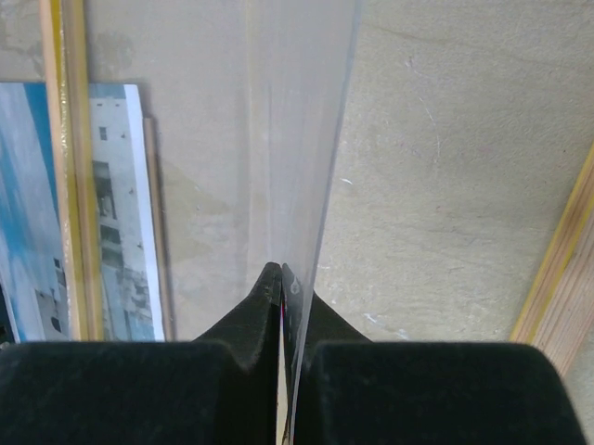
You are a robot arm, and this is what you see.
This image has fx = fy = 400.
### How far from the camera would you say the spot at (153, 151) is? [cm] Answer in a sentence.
Along the camera's viewing axis, the spot at (153, 151) is 26.5 cm out.

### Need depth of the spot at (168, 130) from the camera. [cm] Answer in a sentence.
The estimated depth of the spot at (168, 130) from the camera is 25.5 cm.

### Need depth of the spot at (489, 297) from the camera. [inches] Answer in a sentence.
The estimated depth of the spot at (489, 297) from the camera is 7.0 in.

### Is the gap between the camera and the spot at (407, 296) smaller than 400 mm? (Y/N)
Y

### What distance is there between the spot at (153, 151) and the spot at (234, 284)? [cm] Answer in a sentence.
The straight-line distance between the spot at (153, 151) and the spot at (234, 284) is 10.3 cm.

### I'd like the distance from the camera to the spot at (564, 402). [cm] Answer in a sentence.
The estimated depth of the spot at (564, 402) from the camera is 3.2 cm.

